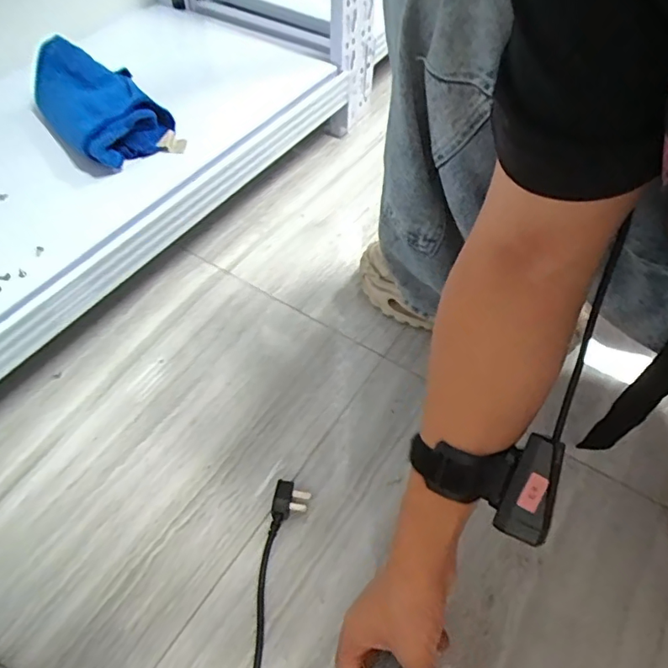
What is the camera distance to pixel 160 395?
609 millimetres

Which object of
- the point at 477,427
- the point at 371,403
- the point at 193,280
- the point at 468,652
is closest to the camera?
the point at 477,427

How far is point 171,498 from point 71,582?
0.370 ft

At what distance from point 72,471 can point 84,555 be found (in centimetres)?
9.2

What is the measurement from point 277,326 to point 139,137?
0.291 m

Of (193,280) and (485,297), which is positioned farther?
(193,280)

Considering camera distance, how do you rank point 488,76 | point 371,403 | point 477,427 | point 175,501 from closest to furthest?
point 488,76, point 477,427, point 175,501, point 371,403

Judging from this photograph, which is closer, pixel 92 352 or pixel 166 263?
pixel 92 352

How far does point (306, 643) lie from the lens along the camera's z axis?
0.458m

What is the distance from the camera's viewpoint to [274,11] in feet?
2.978

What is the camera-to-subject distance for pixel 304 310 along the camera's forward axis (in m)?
0.690

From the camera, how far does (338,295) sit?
0.703 meters

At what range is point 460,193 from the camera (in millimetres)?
384

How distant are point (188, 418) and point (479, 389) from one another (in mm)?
374

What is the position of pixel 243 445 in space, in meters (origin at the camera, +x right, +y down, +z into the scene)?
(-0.100, 0.124, 0.574)

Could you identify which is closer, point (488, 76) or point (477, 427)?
point (488, 76)

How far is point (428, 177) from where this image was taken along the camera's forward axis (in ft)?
1.340

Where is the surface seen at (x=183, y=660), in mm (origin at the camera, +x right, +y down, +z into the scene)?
(-132, 286, 453)

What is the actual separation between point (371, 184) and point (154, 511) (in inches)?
22.97

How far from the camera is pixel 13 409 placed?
0.596m

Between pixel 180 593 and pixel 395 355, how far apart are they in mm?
349

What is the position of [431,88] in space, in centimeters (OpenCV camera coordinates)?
(6.1, -15.5, 32.7)

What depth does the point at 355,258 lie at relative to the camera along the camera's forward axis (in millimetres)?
751
